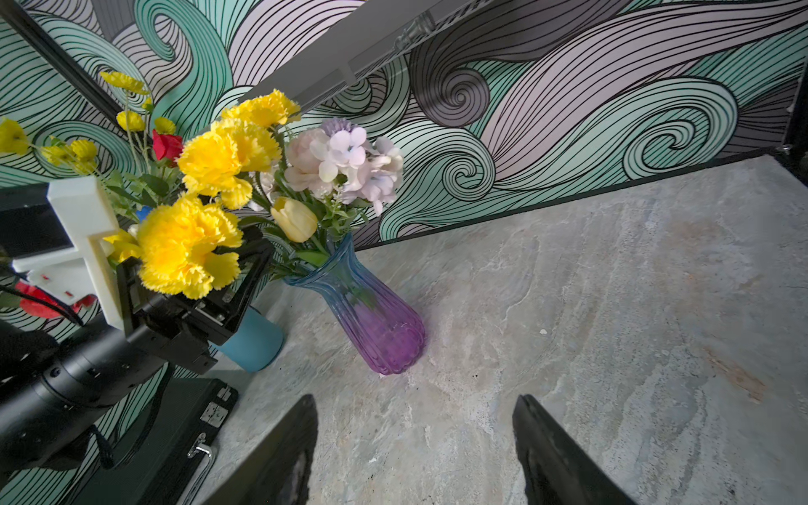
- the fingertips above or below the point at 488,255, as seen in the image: below
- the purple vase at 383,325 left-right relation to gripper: left
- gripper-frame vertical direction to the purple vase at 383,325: down
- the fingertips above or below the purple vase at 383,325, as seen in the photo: below
